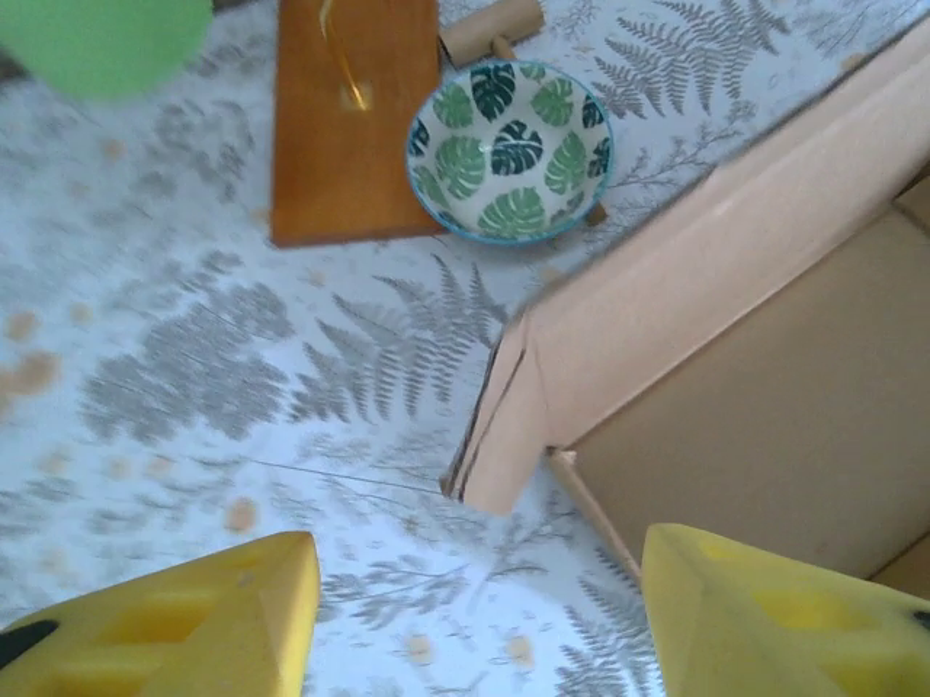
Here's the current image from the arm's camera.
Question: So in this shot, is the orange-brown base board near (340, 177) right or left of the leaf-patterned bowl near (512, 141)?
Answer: left

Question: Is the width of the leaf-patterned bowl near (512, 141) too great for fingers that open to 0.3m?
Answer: Nope.

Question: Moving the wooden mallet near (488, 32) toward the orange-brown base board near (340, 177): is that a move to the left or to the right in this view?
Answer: left

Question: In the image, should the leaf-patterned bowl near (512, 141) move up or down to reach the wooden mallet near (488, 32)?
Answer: up

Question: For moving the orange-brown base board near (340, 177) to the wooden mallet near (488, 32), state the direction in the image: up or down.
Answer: up

